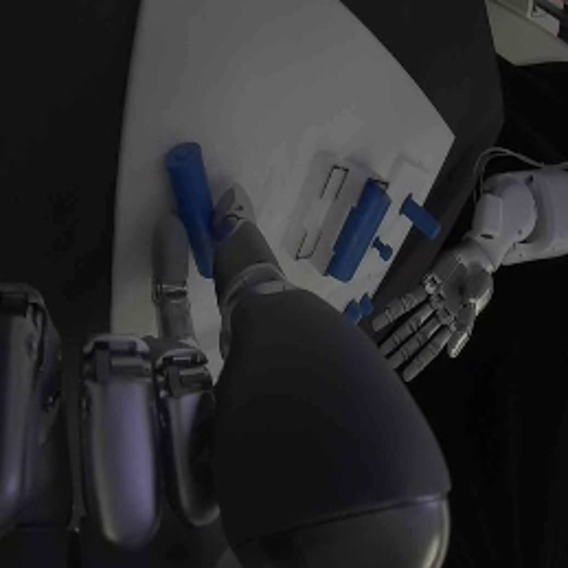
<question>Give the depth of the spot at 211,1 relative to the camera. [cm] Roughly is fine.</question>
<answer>9 centimetres</answer>
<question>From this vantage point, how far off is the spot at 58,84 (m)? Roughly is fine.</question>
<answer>0.07 metres</answer>
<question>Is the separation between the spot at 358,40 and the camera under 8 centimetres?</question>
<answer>no</answer>
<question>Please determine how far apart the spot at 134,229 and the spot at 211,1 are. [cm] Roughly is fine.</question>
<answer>9 centimetres</answer>
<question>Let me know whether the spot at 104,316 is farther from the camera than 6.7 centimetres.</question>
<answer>yes</answer>
